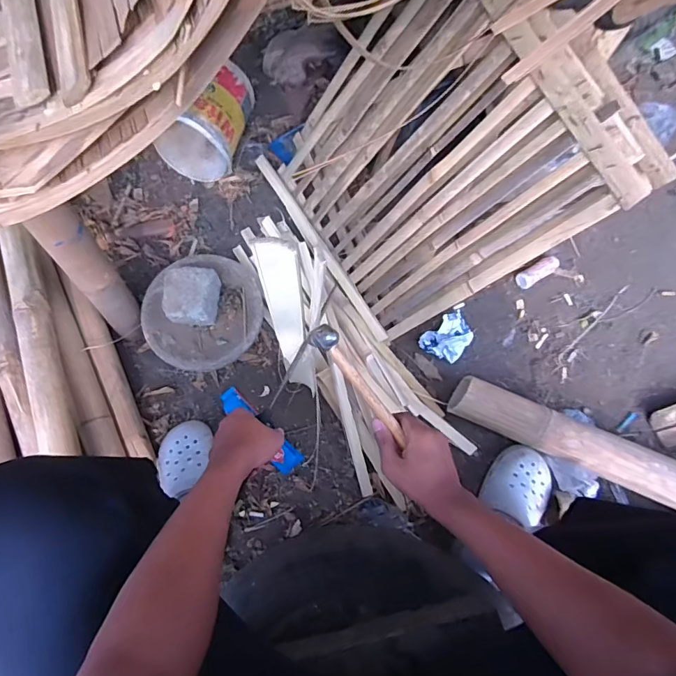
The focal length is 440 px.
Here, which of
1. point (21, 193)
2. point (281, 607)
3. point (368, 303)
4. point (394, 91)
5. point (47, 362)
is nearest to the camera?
point (21, 193)

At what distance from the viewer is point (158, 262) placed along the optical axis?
985mm

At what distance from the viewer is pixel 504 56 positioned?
2.310 ft

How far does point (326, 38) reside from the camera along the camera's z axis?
1046mm

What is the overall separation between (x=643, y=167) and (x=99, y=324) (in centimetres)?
92.6

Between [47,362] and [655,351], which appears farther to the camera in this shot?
[655,351]

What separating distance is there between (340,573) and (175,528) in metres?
0.355

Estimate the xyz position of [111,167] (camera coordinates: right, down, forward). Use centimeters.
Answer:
(-16.4, -12.2, 31.4)

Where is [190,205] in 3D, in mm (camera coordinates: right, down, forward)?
(-352, -307, 1036)

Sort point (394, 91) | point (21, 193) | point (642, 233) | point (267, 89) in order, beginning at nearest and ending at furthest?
point (21, 193) → point (394, 91) → point (642, 233) → point (267, 89)

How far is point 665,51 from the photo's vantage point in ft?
3.988

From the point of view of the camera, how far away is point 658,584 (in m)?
0.500

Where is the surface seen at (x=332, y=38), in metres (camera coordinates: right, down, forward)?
(-0.022, -0.658, 1.051)

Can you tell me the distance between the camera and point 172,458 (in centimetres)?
79.9

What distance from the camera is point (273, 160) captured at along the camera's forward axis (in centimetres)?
106.6

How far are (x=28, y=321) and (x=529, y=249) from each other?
32.65 inches

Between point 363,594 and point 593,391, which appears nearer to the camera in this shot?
point 363,594

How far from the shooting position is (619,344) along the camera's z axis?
1.002 m

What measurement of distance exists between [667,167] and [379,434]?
494 mm

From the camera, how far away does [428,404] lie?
0.908 m

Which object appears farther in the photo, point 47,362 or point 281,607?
point 47,362

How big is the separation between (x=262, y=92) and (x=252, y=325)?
66.2 centimetres

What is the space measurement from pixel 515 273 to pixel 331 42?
657 mm
